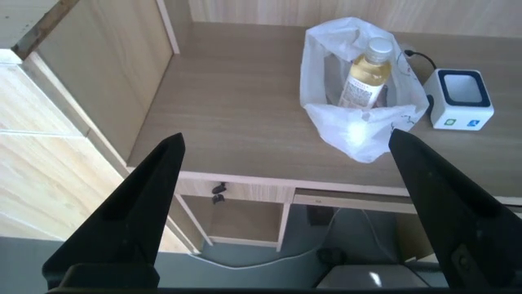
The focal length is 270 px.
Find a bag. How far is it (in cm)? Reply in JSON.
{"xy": [354, 129], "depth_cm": 43.6}
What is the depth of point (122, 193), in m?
0.090
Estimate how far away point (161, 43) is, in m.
0.615
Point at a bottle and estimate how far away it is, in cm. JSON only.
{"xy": [370, 69], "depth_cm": 44.0}
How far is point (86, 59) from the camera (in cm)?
38.5
